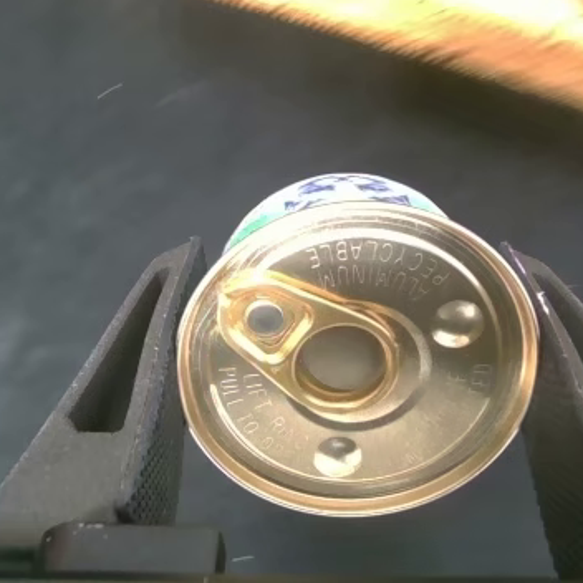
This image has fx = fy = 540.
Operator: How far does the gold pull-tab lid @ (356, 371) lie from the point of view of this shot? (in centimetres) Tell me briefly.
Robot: The gold pull-tab lid @ (356, 371) lies at roughly 9.8 centimetres from the camera.
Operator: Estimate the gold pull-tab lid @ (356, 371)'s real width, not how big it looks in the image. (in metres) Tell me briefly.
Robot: The width across the gold pull-tab lid @ (356, 371) works out to 0.064 metres.
